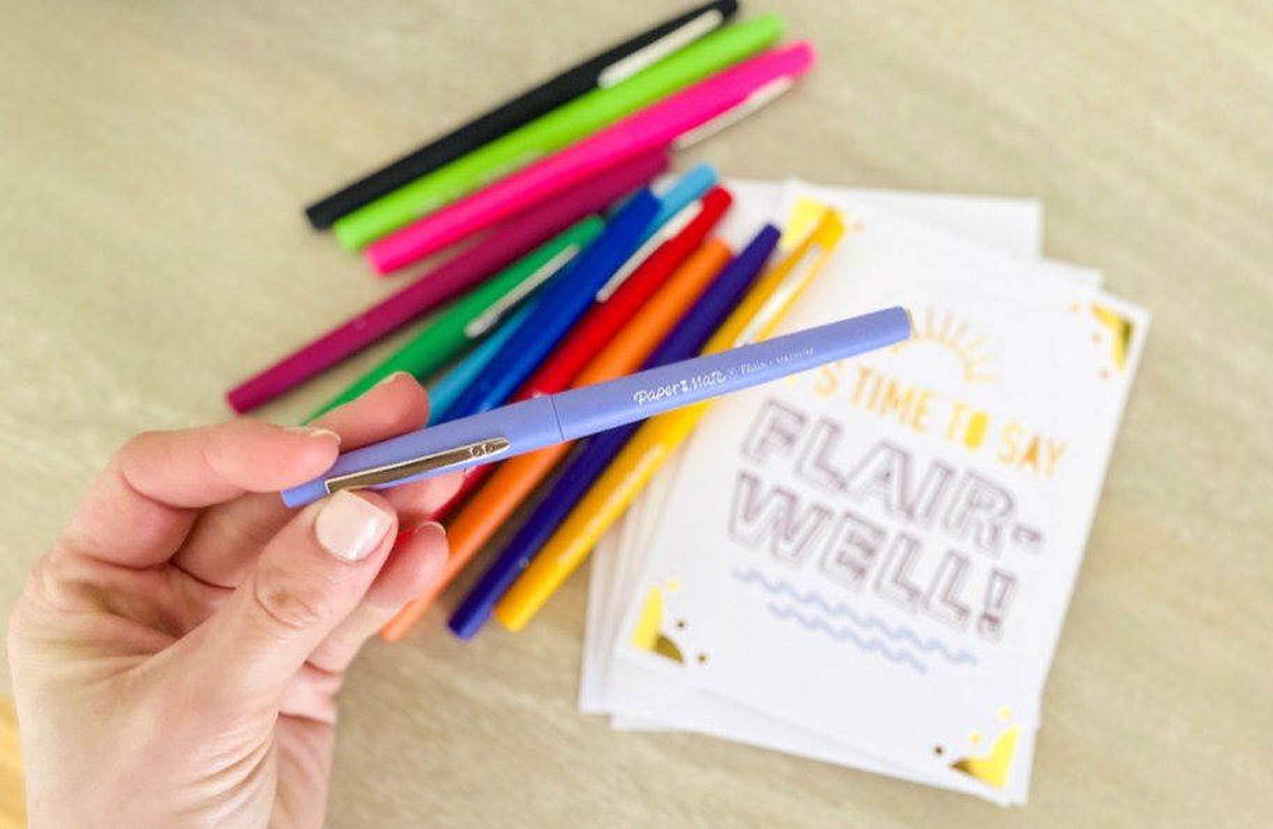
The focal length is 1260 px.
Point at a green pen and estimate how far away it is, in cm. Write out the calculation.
Position in the image: (554, 130)
Endpoints: (337, 235), (780, 21)
Size in the image = √((780 - 337)² + (235 - 21)²) = 492 px
Actual size ≈ 13.7 cm
Depth = focal length · actual size / size in the image = 1260 · 13.7 / 492 = 35.1 cm
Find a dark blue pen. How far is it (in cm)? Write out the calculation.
Position in the image: (609, 440)
Endpoints: (455, 632), (773, 228)
Size in the image = √((773 - 455)² + (632 - 228)²) = 514 px
Actual size ≈ 13.4 cm
Depth = focal length · actual size / size in the image = 1260 · 13.4 / 514 = 32.8 cm
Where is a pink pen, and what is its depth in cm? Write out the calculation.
Position in the image: (600, 154)
Endpoints: (370, 263), (810, 53)
Size in the image = √((810 - 370)² + (263 - 53)²) = 488 px
Actual size ≈ 13.4 cm
Depth = focal length · actual size / size in the image = 1260 · 13.4 / 488 = 34.6 cm
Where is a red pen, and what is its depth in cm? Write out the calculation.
Position in the image: (448, 282)
Endpoints: (231, 404), (666, 152)
Size in the image = √((666 - 231)² + (404 - 152)²) = 503 px
Actual size ≈ 13.5 cm
Depth = focal length · actual size / size in the image = 1260 · 13.5 / 503 = 33.8 cm
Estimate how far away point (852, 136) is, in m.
0.364
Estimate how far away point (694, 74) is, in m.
0.358
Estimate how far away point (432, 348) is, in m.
0.334
